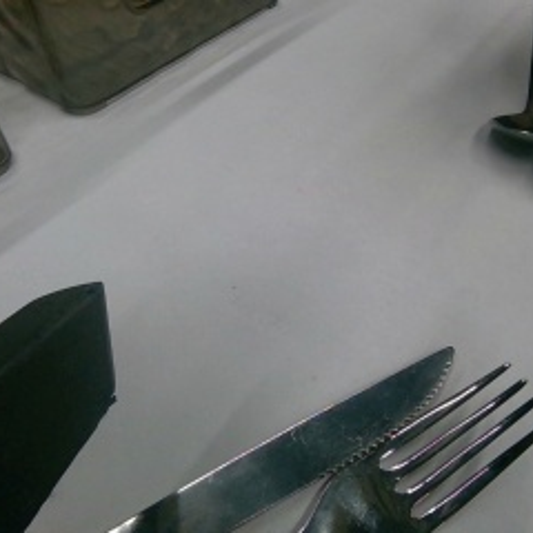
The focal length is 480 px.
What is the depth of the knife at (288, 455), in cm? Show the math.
Real size ≈ 1.4 cm
Endpoints: (278, 436), (305, 485)
Size in pixels = √((305 - 278)² + (485 - 436)²) = 56 px
Distance from the camera = focal length × real size / size in pixels = 480 × 1.4 / 56 = 12.0 cm
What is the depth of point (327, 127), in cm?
21.3
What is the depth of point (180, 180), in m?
0.184
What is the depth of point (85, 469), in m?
0.119
